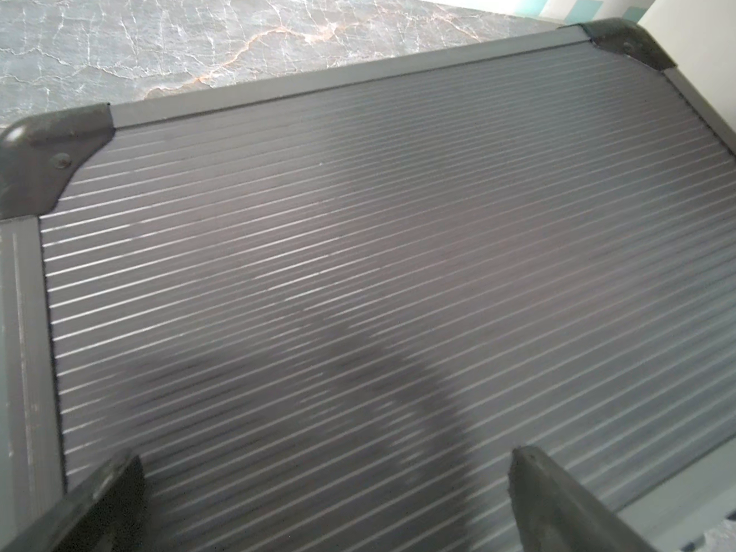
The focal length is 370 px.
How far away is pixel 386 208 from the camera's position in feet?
0.473

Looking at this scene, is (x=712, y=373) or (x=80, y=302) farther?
(x=712, y=373)

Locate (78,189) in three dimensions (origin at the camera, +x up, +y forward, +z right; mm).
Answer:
(28, 116, -99)

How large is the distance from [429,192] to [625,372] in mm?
90

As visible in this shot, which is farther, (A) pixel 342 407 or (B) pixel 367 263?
(B) pixel 367 263

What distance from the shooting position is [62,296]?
104 mm

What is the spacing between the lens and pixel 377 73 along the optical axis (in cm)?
16.7

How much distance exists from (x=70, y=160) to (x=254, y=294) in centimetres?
7.9

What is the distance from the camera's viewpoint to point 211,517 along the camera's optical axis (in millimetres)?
95

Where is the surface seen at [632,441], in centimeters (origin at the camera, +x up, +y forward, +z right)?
(-4.9, 13.1, 8.3)

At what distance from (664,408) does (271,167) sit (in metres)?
0.158

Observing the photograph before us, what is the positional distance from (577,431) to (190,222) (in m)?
0.141

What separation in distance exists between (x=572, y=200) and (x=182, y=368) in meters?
0.163

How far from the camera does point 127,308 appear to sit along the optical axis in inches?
4.24

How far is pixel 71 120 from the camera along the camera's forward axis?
0.396 feet

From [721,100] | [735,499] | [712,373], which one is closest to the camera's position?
[735,499]

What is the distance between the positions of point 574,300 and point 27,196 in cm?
19.4

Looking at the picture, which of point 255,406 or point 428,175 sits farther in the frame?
point 428,175

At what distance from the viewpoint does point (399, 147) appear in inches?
6.15

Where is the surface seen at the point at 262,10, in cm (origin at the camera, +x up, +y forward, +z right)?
(21.3, 30.2, -9.1)

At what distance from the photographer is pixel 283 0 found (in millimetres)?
311

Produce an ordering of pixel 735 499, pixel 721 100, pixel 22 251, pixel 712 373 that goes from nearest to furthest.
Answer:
1. pixel 22 251
2. pixel 735 499
3. pixel 712 373
4. pixel 721 100

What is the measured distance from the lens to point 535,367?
0.438ft
